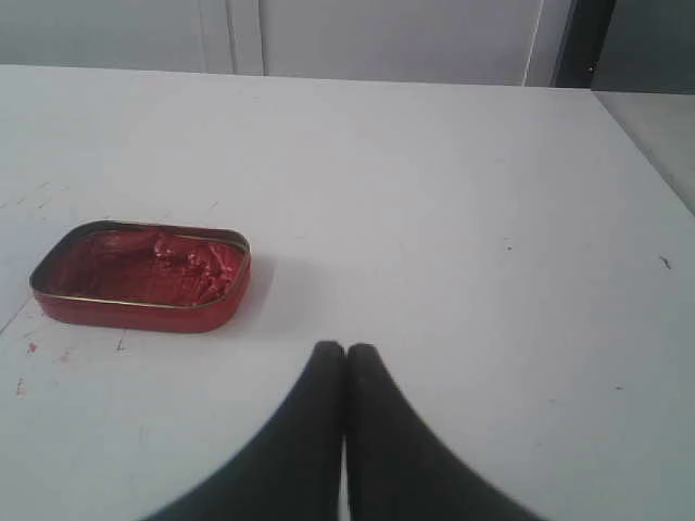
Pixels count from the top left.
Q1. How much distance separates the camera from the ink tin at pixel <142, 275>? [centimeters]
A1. 36cm

